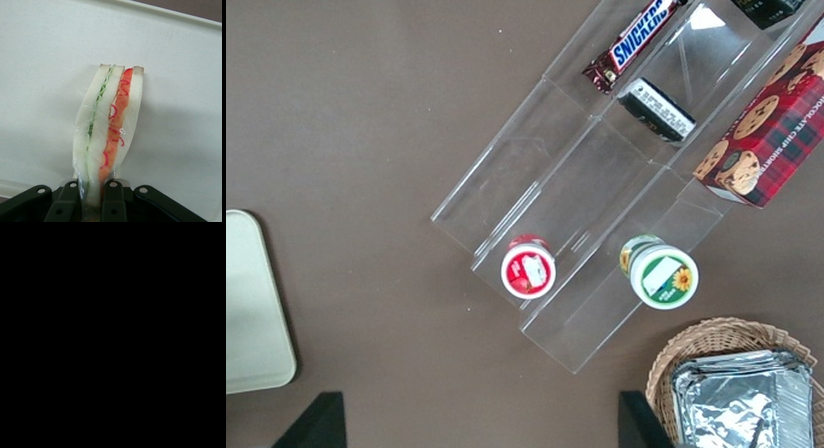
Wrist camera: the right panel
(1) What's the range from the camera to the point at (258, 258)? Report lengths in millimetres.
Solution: Somewhere near 639 millimetres.
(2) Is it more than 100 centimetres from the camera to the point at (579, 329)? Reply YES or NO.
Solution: NO
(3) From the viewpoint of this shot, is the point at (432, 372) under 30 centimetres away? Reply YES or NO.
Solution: NO
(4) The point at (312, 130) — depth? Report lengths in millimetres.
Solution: That's 610 millimetres.
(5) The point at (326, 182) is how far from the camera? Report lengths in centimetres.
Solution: Estimated at 62.2 centimetres.
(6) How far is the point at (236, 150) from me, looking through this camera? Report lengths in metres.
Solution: Its depth is about 0.616 metres.
